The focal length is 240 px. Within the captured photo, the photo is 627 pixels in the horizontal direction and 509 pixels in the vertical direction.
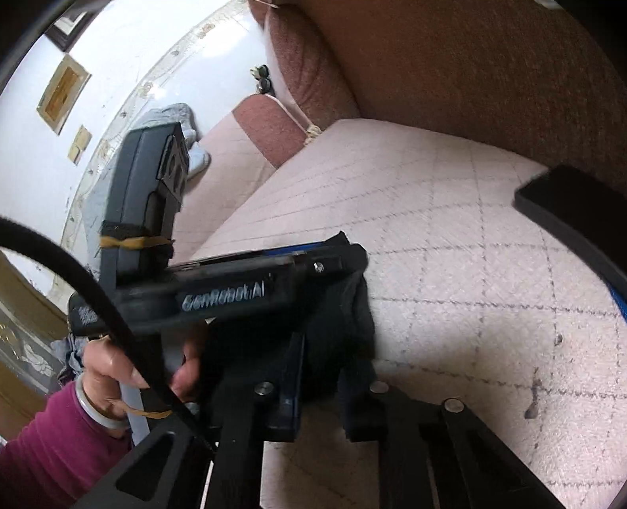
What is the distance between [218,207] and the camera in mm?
584

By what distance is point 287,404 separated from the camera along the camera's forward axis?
0.069m

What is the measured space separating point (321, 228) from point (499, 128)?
0.672 ft

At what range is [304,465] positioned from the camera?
87 mm

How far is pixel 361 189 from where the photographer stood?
0.236 metres

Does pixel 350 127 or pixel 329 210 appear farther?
pixel 350 127

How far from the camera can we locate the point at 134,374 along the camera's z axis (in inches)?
3.25

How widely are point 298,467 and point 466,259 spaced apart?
0.139 m

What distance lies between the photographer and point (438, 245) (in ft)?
0.424

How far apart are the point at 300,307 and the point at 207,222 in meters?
0.550

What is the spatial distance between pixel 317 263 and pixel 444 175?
0.126 meters

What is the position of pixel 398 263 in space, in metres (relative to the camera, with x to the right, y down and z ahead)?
(0.052, 0.005, 0.142)

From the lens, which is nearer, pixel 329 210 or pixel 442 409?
pixel 442 409

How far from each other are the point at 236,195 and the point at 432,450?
0.607 meters

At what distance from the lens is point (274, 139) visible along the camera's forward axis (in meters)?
0.529

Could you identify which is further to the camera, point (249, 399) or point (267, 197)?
point (267, 197)

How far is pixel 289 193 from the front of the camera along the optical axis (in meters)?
0.369

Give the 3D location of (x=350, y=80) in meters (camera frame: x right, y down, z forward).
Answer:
(0.079, -0.386, 0.435)

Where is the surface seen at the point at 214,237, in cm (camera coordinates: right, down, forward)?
(-22.5, -4.3, 52.4)

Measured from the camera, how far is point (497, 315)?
8.2 centimetres

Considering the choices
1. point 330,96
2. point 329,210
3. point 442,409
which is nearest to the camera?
point 442,409

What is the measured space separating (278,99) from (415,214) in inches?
22.20

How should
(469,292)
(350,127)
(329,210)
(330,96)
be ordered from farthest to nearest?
1. (330,96)
2. (350,127)
3. (329,210)
4. (469,292)
